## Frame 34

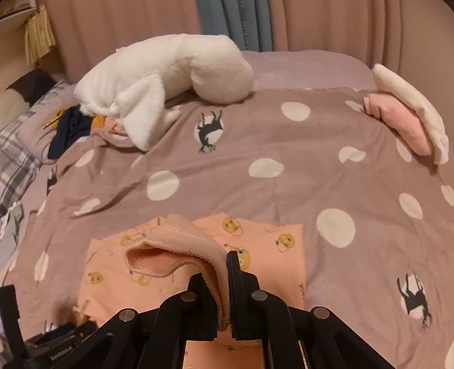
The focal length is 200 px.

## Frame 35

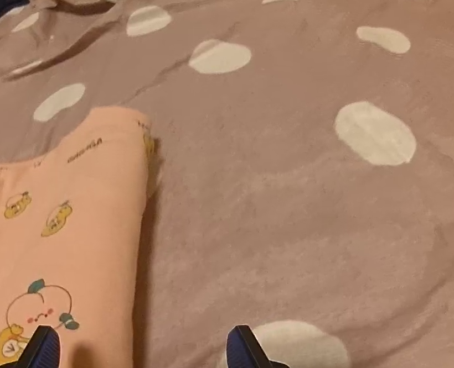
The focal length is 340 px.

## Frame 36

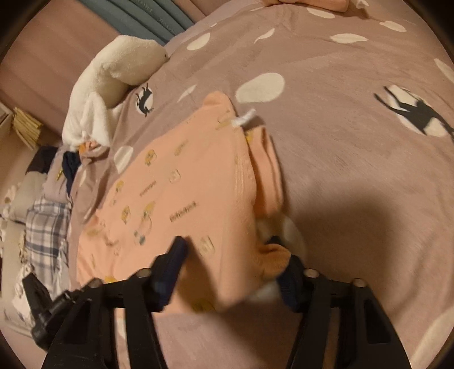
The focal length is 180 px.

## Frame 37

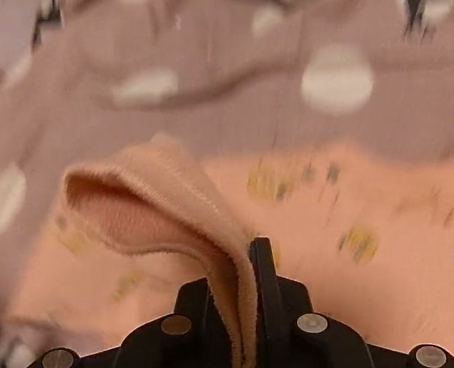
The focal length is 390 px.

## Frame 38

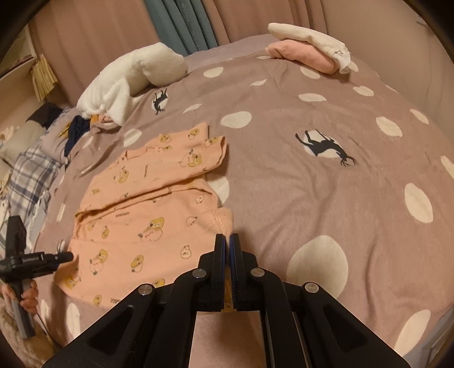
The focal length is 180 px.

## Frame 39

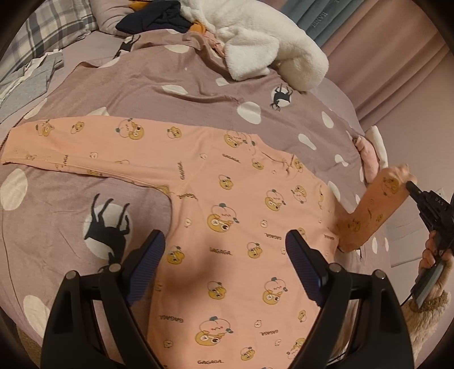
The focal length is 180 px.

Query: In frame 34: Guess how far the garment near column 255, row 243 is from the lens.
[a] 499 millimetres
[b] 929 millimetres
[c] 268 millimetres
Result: c
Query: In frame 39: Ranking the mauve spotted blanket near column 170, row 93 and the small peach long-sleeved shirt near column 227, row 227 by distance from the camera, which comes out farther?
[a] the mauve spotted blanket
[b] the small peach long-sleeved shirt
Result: a
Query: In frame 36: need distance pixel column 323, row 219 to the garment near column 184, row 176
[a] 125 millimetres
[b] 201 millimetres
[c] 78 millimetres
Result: a
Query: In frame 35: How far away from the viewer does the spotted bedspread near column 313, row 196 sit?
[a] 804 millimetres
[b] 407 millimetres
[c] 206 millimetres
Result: c
